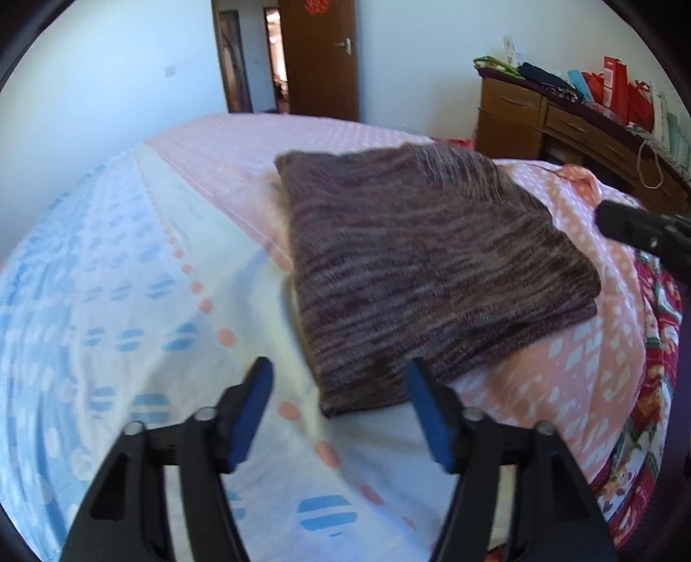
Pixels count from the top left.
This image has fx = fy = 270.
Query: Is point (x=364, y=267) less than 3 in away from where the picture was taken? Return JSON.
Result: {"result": false}
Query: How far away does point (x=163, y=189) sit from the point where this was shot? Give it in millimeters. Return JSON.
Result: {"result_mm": 394}
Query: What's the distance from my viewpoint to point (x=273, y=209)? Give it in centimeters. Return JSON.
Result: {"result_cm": 29.2}
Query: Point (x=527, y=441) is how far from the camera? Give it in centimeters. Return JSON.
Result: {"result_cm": 6.0}
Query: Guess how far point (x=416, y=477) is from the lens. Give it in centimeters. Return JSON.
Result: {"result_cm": 13.2}
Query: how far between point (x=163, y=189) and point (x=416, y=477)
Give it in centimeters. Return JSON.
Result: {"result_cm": 55.8}
